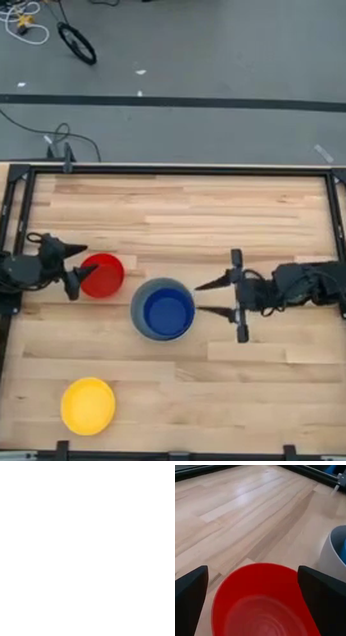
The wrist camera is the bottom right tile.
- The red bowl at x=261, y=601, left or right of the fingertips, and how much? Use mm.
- right: 16 millimeters
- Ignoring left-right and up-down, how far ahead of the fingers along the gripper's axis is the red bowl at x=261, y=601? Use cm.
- 6.6 centimeters
